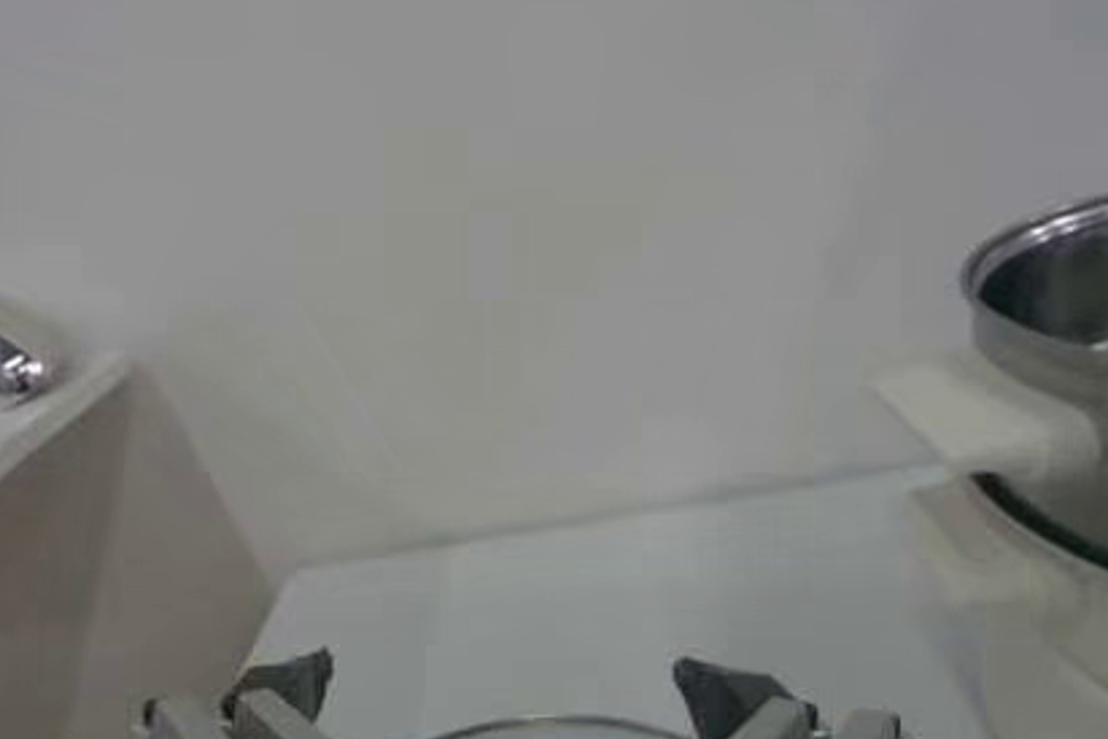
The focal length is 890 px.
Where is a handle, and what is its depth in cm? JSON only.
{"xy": [998, 427], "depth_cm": 29.7}
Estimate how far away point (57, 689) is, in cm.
81.9
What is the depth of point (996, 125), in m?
0.55
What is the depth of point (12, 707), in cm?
83.4
